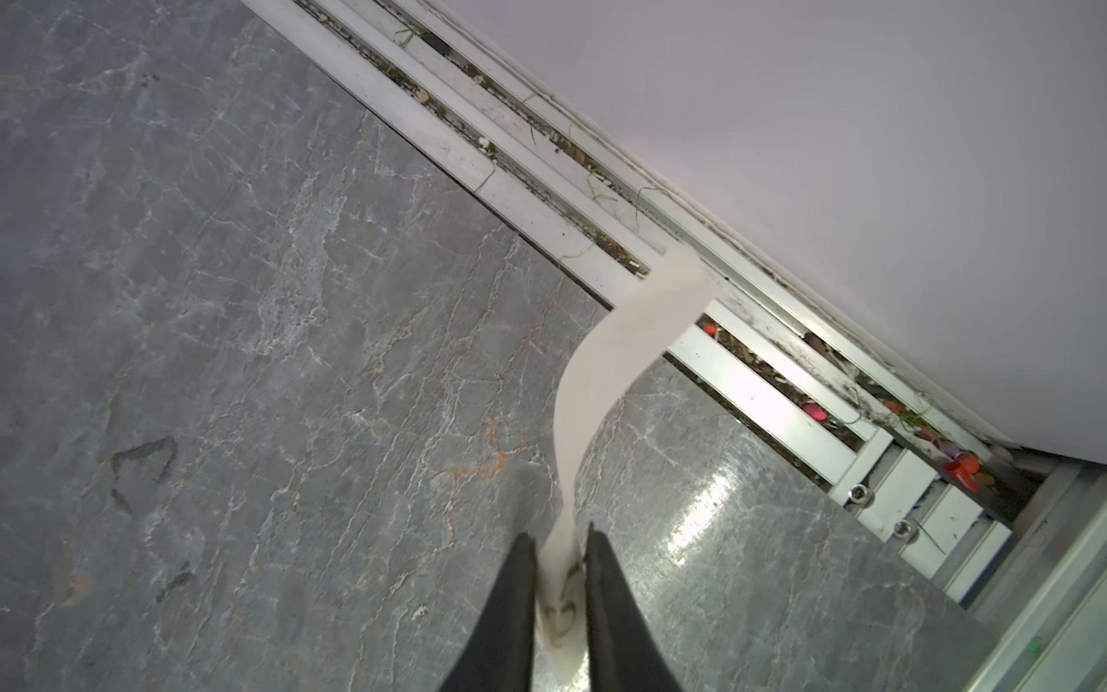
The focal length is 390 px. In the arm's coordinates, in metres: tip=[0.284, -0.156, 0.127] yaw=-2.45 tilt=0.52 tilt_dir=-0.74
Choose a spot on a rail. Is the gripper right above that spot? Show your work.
Rail: at (509, 167)
Going straight down, the gripper lands at: (572, 444)
Offset right in the picture ≈ -0.037 m
Offset up in the picture ≈ 0.150 m
Picture right, in the arm's axes = (cos(yaw), sin(yaw)) = (cos(-2.45), sin(-2.45)) = (-0.770, -0.638)
Picture up, in the arm's axes = (-sin(yaw), cos(yaw)) = (0.638, -0.770)
Move = offset right · picture right + offset up · picture up = -0.037 · (-0.770, -0.638) + 0.150 · (0.638, -0.770) = (0.124, -0.092) m
New position = tip + move = (0.284, -0.156) + (0.124, -0.092) = (0.408, -0.248) m
Length of the move = √(0.124² + (-0.092)²) = 0.154 m
Lined up (within 0.02 m)? 0.154 ≥ 0.02, so no
